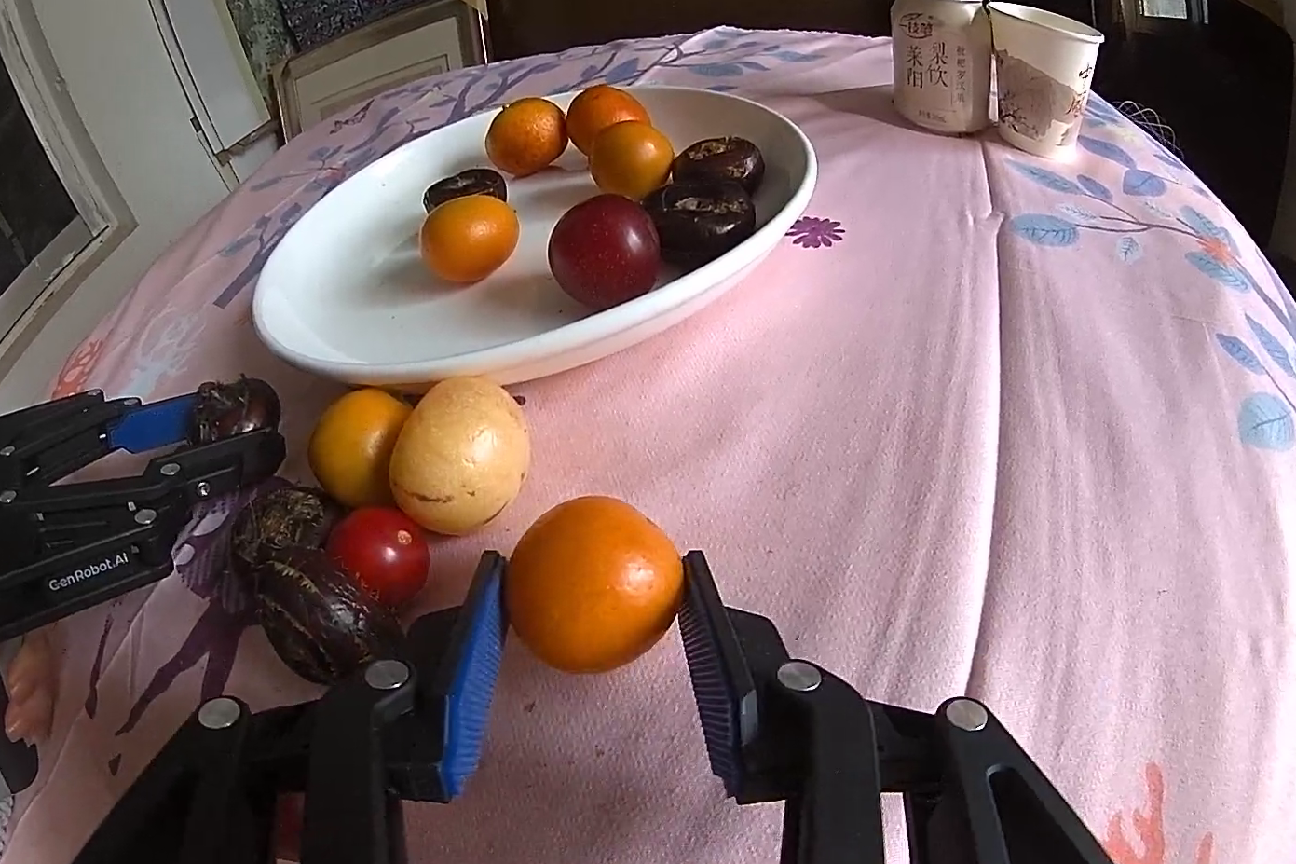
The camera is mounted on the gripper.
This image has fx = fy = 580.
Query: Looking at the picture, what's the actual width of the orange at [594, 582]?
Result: Probably around 0.035 m.
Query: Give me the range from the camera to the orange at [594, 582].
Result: About 0.101 m from the camera.
